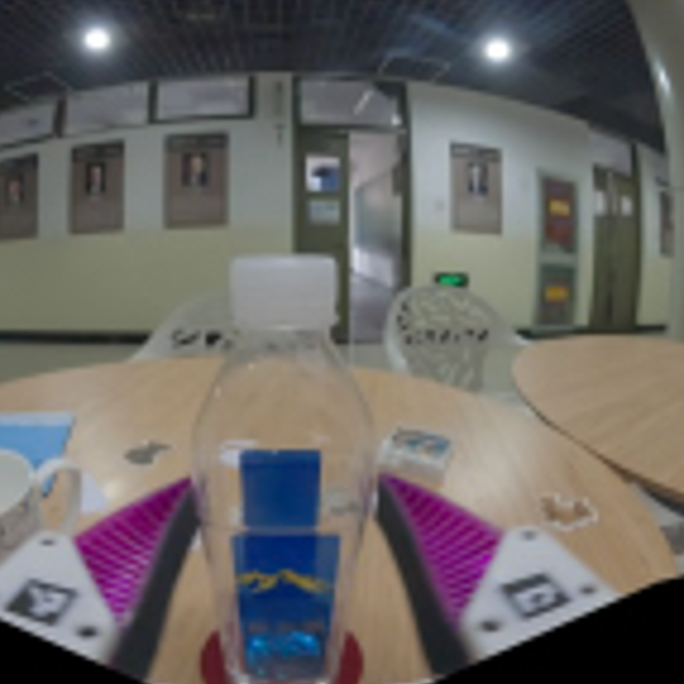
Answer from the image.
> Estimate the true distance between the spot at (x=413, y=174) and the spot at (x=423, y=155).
Roughly 0.24 meters in a straight line.
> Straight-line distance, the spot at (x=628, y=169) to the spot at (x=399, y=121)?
approx 3.48 meters
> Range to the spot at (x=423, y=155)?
Approximately 3.99 meters.
